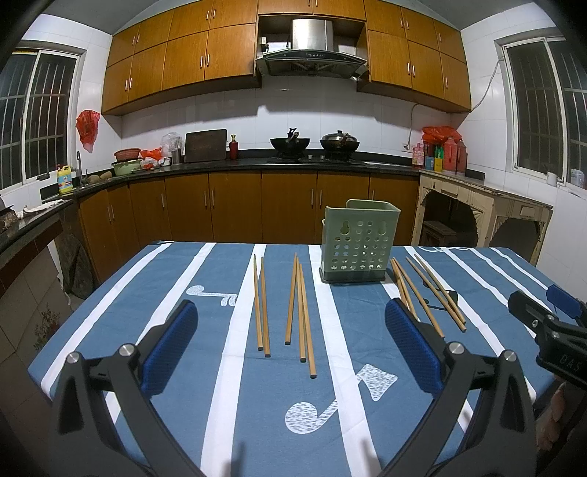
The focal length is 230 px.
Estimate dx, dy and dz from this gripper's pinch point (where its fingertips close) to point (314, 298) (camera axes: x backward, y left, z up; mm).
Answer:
(-235, -36, -64)

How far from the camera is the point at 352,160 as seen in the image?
174.1 cm

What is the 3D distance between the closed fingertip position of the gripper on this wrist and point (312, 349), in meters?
0.17

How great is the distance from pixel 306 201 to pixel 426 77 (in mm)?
1577

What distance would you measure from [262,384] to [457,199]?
129.9 centimetres

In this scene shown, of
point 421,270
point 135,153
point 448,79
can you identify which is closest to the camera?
point 421,270

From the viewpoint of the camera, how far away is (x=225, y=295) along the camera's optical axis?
1.194 ft

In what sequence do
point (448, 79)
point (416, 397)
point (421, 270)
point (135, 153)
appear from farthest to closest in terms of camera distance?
point (135, 153) > point (448, 79) > point (421, 270) > point (416, 397)

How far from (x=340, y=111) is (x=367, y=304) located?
6.417ft

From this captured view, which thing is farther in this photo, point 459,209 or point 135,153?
point 135,153

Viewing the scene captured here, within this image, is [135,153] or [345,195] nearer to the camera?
[345,195]

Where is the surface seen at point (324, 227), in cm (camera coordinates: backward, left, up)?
(-39.7, -5.5, 2.1)

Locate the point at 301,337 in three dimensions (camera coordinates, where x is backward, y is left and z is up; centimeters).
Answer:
(-27.9, -1.2, -13.0)

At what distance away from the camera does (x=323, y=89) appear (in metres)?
1.72

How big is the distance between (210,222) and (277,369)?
1513 millimetres

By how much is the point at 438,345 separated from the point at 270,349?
0.23m

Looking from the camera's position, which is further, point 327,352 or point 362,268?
point 362,268

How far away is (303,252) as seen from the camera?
0.52 m

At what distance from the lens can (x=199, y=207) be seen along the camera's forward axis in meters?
1.55

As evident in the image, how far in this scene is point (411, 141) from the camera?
187.0 centimetres

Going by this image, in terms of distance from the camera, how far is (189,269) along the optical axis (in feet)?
1.43

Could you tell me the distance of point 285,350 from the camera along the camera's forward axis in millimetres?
260

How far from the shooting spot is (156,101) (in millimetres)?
1592

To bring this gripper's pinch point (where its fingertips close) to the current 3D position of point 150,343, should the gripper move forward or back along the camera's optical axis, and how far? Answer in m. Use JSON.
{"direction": "back", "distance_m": 0.057}

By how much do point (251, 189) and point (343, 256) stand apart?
1236 mm

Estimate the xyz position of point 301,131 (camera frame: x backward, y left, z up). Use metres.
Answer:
(-1.866, -0.077, 0.973)

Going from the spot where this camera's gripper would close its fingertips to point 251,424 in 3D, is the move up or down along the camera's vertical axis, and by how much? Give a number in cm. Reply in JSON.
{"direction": "down", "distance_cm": 14.6}
